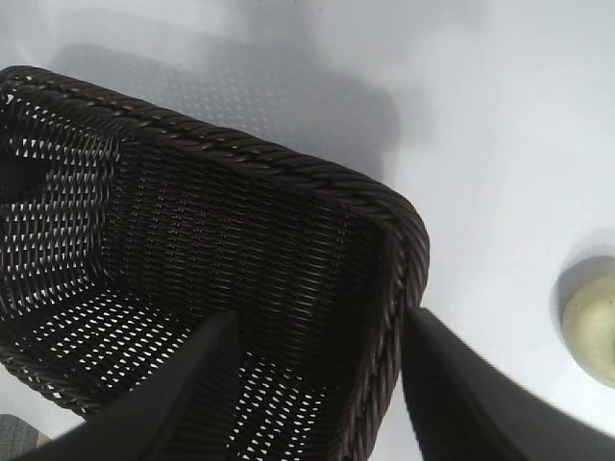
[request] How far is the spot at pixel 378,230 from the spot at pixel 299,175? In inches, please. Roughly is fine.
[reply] 4in
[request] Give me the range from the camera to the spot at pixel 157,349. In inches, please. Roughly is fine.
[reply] 13in
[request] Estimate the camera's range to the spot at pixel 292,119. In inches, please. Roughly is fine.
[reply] 13in
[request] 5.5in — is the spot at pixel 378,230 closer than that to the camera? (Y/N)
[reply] N
